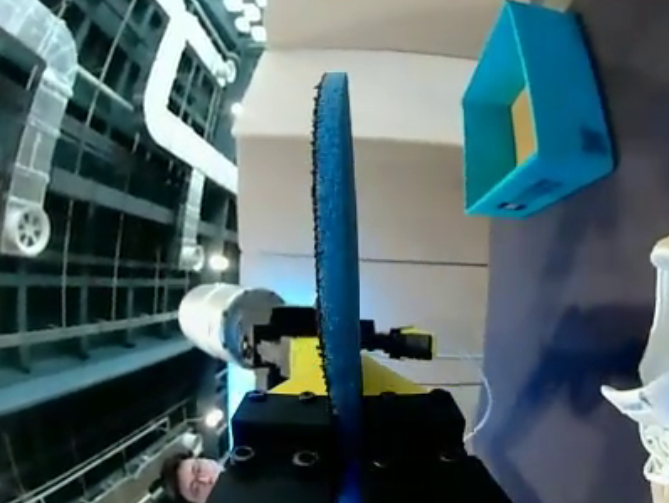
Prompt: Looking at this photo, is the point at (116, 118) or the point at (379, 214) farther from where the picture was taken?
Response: The point at (116, 118)

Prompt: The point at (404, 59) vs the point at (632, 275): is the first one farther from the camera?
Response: Yes

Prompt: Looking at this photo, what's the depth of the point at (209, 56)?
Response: Approximately 5.0 m

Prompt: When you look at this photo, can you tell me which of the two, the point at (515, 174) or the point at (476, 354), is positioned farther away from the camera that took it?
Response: The point at (476, 354)

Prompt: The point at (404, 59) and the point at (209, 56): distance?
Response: Approximately 4.5 m

